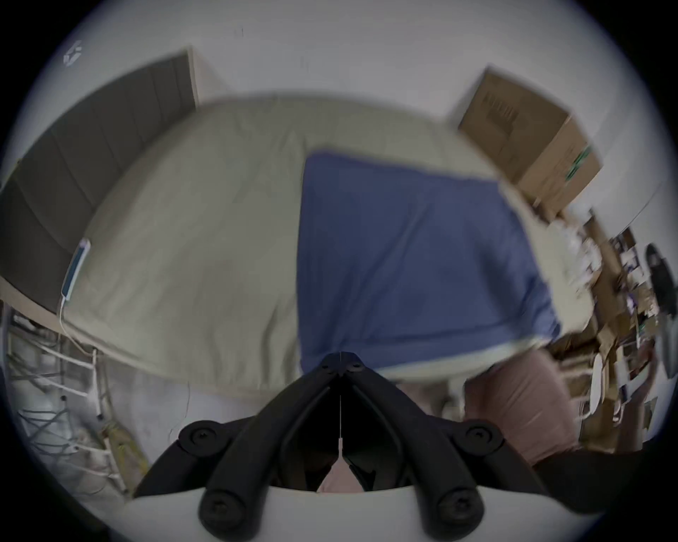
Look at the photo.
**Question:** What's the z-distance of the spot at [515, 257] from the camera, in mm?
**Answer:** About 366 mm

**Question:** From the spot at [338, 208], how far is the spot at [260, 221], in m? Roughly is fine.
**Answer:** About 0.13 m

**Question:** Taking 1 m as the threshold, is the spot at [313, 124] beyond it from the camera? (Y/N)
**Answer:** N

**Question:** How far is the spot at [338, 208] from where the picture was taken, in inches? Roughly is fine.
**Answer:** About 13 in

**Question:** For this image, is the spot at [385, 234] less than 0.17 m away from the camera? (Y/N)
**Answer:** N

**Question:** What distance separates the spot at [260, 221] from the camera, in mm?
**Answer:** About 293 mm

